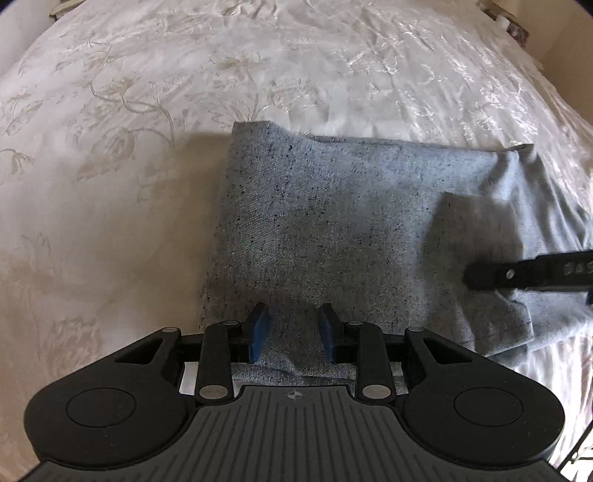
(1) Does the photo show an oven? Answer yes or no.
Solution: no
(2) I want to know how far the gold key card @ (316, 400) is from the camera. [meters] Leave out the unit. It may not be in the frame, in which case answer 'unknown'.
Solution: unknown
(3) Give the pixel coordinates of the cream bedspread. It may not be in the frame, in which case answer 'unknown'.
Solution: (156, 111)
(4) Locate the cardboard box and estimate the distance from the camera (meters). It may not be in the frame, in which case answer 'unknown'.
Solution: unknown
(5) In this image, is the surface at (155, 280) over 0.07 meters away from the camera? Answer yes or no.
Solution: yes
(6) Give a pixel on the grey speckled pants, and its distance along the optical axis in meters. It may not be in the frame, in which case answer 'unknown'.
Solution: (333, 222), 0.164 meters
